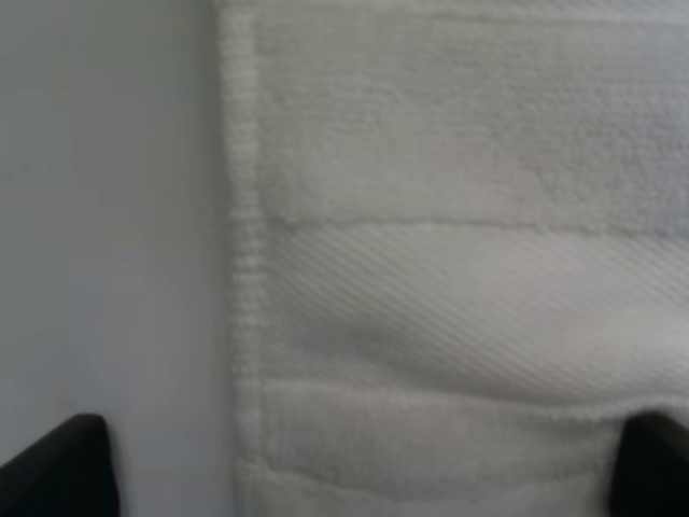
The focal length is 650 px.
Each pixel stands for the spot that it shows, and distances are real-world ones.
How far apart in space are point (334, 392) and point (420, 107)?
4.9 centimetres

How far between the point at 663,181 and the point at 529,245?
0.86 inches

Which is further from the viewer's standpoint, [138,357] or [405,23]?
[138,357]

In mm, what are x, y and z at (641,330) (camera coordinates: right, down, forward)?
(48, 11, 106)

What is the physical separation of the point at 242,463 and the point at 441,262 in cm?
5.2

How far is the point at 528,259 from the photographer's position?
0.10 metres

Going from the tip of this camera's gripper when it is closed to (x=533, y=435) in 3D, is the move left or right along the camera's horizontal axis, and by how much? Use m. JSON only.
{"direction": "right", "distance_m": 0.028}

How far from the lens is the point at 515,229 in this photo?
0.10m

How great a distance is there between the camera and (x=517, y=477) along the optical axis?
11.4cm

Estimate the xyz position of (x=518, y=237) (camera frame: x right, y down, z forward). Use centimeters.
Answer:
(2.7, -0.4, 10.1)

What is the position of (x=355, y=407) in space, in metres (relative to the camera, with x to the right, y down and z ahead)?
(0.002, 0.025, 0.110)

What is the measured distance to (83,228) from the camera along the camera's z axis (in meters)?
0.11

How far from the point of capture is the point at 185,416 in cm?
12.1

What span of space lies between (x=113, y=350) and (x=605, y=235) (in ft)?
0.28

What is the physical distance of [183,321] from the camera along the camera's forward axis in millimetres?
114

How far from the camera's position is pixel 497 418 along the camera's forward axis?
0.365ft

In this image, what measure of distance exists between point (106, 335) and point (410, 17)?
0.07 metres

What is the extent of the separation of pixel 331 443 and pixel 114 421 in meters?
0.04

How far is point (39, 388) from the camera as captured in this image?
0.397ft

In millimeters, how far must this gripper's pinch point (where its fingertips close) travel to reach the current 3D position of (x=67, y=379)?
56

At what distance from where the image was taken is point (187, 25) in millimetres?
96

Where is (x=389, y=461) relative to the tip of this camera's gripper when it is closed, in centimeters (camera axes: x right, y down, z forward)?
(0.3, 0.3, -0.8)
